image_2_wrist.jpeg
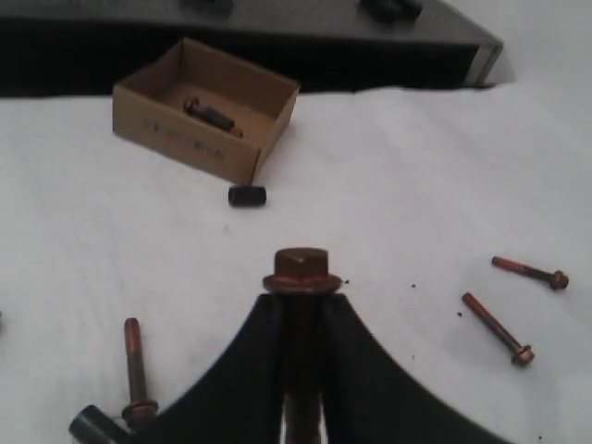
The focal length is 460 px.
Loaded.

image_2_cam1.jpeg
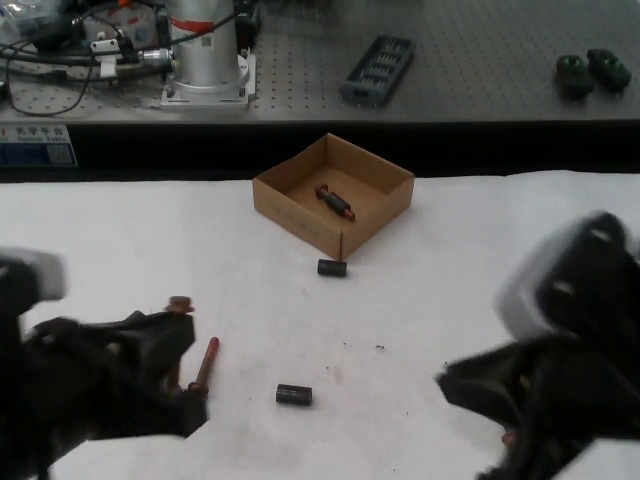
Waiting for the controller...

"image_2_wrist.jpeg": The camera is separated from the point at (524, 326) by forty centimetres.
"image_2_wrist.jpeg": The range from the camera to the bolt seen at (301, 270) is twelve centimetres.
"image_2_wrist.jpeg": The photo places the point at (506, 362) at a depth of thirty-seven centimetres.
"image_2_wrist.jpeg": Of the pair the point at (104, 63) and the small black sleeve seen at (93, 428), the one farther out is the point at (104, 63).
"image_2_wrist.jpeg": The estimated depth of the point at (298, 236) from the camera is forty-one centimetres.
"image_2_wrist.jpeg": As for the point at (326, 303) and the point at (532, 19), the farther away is the point at (532, 19).
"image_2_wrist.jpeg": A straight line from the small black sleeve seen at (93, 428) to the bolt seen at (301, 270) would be nineteen centimetres long.
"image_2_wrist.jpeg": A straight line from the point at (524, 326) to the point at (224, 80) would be forty centimetres long.
